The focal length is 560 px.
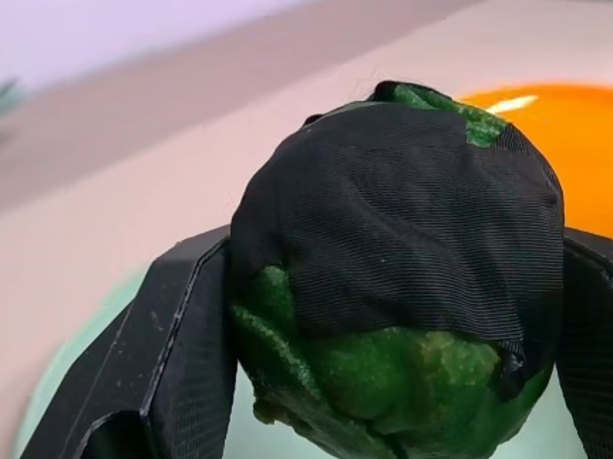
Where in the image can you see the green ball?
(396, 293)

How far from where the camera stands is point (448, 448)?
0.071 m

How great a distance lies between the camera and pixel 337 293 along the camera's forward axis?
0.071m

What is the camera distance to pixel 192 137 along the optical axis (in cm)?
40.2

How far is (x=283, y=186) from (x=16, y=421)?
0.172m

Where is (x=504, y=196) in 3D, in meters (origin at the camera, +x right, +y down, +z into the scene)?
(0.026, -0.004, 0.073)

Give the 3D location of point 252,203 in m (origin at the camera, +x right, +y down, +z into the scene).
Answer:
(-0.008, -0.004, 0.082)

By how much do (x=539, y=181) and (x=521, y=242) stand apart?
1.0 cm

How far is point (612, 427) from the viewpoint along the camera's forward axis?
0.074 meters

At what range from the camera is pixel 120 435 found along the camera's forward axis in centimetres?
6.2

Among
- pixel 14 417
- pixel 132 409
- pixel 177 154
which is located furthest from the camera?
pixel 177 154

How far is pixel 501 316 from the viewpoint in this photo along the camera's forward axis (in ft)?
0.231

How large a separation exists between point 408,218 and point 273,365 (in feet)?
0.087

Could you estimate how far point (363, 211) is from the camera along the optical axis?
7.3 cm

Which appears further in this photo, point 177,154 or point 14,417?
point 177,154

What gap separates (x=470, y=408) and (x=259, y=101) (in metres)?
0.402

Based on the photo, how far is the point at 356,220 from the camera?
7.2 cm

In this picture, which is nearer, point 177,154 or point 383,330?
point 383,330
